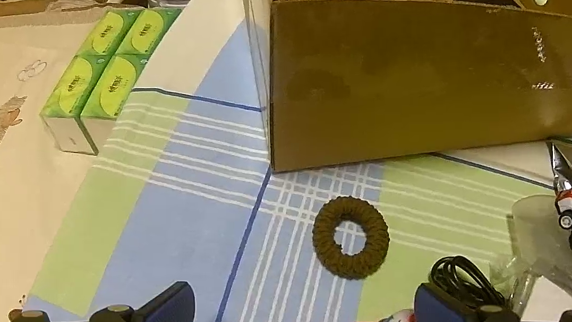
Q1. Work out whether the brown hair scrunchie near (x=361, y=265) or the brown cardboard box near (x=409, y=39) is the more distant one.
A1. The brown hair scrunchie

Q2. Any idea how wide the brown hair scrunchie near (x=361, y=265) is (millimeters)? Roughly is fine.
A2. 43 mm

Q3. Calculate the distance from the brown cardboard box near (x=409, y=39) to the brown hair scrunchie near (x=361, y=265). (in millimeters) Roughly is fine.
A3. 119 mm

